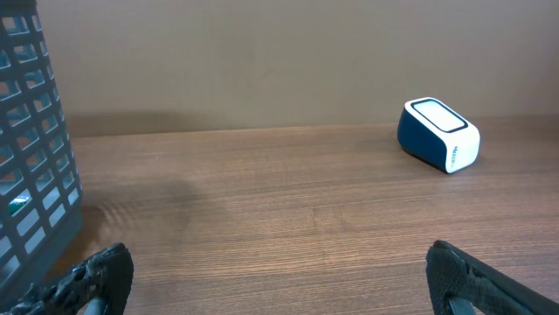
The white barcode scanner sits 18 inches from the camera.
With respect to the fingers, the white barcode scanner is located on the right.
